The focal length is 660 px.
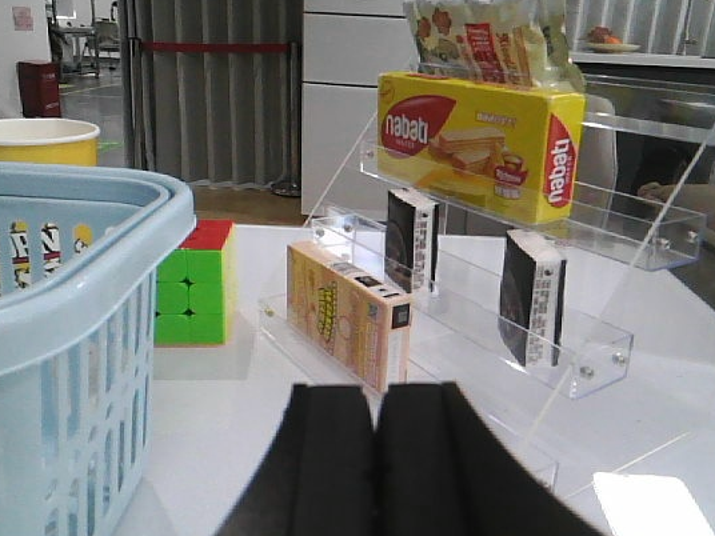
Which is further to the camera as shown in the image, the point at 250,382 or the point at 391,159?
the point at 391,159

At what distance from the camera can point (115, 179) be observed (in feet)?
1.27

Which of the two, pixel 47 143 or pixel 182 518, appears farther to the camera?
pixel 47 143

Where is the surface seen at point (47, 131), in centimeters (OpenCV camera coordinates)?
(-27.9, -12.3, 59.6)

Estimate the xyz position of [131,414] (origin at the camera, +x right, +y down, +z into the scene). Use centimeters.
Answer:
(-12.4, 8.0, 36.6)

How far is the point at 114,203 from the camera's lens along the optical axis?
388 millimetres

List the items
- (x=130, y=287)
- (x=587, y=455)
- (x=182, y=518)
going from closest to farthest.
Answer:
(x=130, y=287)
(x=182, y=518)
(x=587, y=455)

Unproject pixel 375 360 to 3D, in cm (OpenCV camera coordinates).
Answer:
(1.4, 7.0, 49.4)

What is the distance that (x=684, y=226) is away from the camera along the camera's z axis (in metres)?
0.41

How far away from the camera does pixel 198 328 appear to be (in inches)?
22.64

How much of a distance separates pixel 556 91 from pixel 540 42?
51 mm

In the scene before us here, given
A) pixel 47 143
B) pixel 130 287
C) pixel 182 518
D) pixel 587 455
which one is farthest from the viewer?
pixel 47 143

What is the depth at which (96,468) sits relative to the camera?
317 mm

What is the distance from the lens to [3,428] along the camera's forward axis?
230 mm

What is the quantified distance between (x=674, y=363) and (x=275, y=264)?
0.43 m

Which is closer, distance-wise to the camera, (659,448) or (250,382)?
(659,448)

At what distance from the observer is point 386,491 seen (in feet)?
0.29

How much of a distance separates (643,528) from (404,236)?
25.2 cm

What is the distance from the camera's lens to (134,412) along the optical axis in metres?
0.37

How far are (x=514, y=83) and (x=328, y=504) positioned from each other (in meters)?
0.48

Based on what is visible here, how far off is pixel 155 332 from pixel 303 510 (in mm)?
519

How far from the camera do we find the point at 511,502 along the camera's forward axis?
0.267ft

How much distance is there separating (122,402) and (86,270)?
0.393 feet
